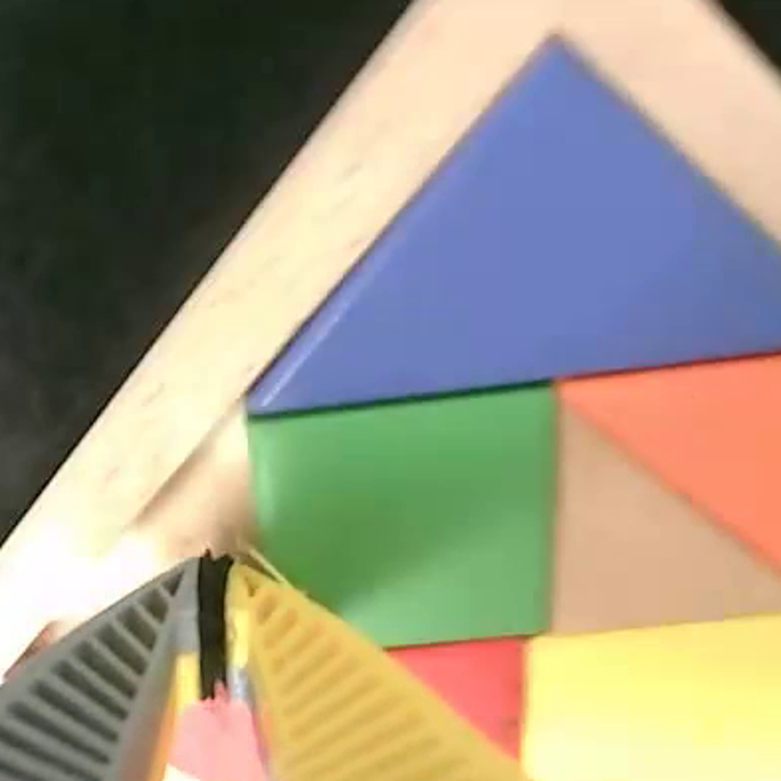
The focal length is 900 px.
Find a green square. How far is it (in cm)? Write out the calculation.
Position in the image: (405, 512)
Edge pixels: (261, 535), (551, 508)
Apparent span = √((551 − 261)² + (535 − 508)²) = 291 px
Real span ≈ 3.6 cm
Distance = focal length × real span ÷ apparent span = 900 × 3.6 ÷ 291 = 11.1 cm
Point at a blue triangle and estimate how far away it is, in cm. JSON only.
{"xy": [563, 248], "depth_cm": 9.6}
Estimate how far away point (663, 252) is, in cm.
9.6
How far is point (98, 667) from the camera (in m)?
0.10
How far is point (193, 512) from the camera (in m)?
0.12
